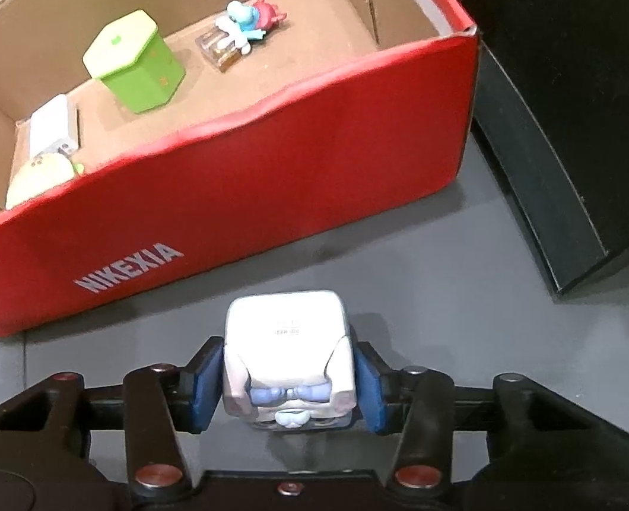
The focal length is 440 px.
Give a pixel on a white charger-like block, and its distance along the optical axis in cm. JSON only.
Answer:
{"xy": [58, 130], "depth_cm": 26.1}

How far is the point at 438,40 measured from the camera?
0.358 ft

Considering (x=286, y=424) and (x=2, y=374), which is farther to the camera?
(x=2, y=374)

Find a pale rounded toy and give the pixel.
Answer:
[40,180]

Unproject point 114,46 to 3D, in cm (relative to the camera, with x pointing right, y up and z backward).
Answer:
(-12.1, 12.8, -23.0)

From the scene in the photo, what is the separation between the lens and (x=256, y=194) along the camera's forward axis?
0.16 metres

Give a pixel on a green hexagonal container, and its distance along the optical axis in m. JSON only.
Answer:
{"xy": [135, 62], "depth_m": 0.226}

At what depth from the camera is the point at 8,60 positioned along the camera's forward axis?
0.25 m

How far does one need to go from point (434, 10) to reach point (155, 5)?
22.4 cm

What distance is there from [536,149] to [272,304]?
5.94 inches

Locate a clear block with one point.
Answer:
(221, 49)

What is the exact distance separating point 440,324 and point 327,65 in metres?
0.16

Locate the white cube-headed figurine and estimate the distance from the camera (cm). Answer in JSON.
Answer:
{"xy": [286, 355], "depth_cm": 12.1}

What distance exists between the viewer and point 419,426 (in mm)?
73

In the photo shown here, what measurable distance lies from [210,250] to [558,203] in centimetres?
15.9

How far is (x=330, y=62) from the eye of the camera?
0.24m

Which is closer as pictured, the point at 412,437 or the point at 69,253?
the point at 412,437

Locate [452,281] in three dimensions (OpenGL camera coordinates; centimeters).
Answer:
(6.0, -1.1, -18.5)

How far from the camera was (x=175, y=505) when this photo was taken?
0.05 meters

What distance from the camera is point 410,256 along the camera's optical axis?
0.19 m

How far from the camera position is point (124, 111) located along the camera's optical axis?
0.902 ft

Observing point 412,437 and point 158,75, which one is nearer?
point 412,437
